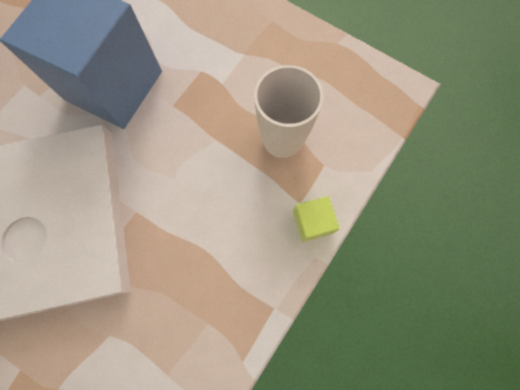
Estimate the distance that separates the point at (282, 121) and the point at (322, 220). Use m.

0.096

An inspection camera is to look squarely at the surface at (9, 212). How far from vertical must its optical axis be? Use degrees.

0

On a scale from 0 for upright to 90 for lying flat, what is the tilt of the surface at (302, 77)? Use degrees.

1

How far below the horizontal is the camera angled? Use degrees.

75

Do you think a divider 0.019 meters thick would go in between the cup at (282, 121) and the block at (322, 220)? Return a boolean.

true

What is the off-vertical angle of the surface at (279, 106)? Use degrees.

6

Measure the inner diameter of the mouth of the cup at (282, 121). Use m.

0.041

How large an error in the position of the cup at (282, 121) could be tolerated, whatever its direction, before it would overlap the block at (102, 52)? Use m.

0.103

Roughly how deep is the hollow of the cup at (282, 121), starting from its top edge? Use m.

0.065

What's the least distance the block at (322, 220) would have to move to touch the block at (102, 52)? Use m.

0.160

